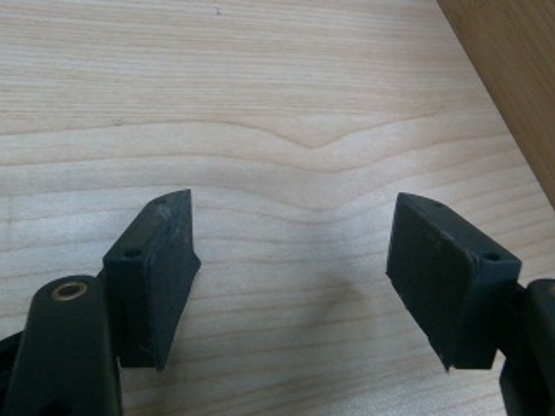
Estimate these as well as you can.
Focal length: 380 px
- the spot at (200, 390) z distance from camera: 93 mm.
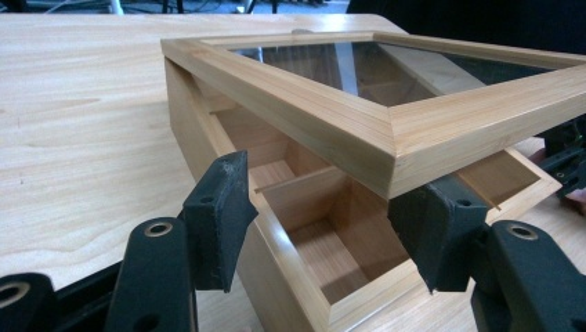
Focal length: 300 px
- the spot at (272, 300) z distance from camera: 153 mm.
